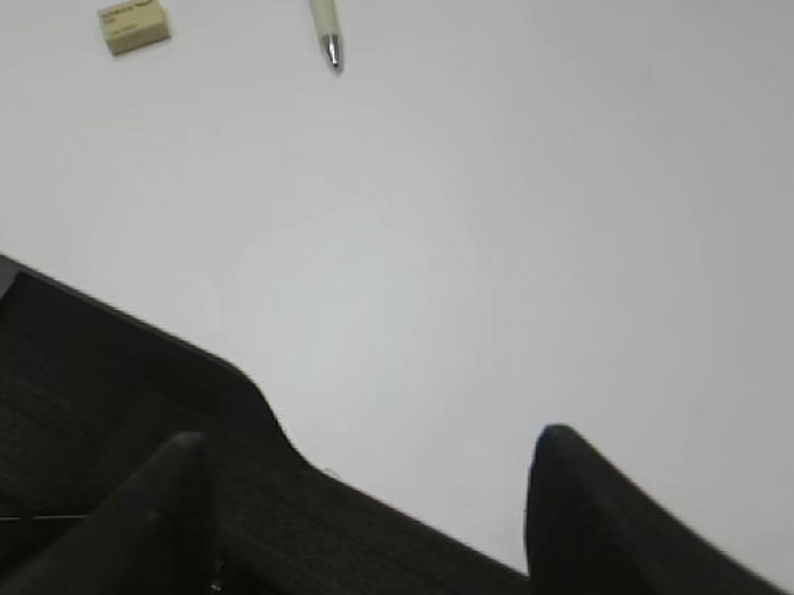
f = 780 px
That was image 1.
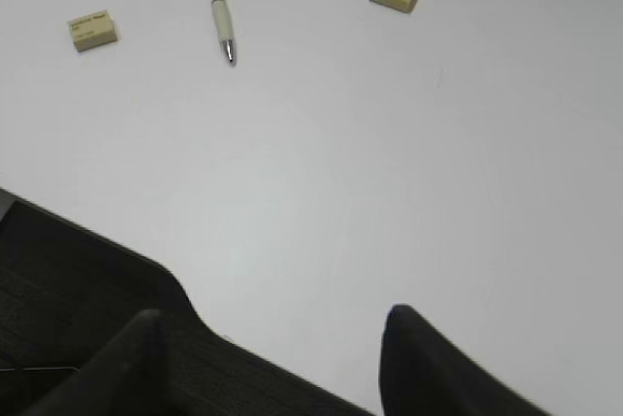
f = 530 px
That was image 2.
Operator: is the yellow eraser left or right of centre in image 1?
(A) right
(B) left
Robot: (B) left
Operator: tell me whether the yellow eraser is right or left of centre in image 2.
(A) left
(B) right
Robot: (A) left
